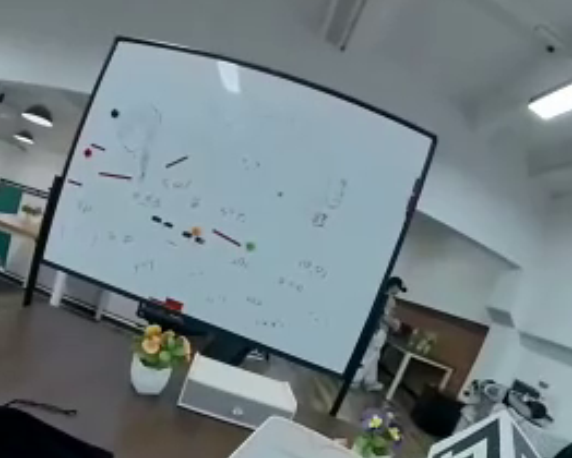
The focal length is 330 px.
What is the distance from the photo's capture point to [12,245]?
2781mm

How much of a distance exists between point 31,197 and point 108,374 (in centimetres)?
377.2

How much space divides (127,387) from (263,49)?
3457 mm

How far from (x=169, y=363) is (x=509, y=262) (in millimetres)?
4091

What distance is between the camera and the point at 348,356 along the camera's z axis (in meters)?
1.03

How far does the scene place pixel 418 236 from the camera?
4129 millimetres

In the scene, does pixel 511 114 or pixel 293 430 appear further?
pixel 511 114

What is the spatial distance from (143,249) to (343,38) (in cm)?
309.8

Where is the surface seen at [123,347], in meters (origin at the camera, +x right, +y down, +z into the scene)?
(-0.424, 0.298, 0.749)

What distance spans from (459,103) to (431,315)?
2662mm

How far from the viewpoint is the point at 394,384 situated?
4121mm

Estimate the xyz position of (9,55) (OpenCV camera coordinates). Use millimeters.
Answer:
(-3006, -2245, 3003)

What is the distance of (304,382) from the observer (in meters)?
3.55

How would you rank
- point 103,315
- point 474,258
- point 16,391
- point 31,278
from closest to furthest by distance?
point 16,391, point 31,278, point 103,315, point 474,258

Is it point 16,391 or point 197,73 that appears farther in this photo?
point 197,73

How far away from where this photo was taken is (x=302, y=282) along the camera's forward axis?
1.05 metres

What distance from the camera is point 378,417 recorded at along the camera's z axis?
57.8 centimetres

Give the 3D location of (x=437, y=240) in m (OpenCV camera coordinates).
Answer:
(1.906, 0.093, 4.123)

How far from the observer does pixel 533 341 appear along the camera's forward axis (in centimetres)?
303.3

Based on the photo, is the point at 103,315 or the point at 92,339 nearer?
the point at 92,339

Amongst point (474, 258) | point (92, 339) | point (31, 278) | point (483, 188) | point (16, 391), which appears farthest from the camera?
point (474, 258)

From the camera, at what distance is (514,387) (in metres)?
2.62

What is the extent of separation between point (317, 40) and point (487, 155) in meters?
2.13
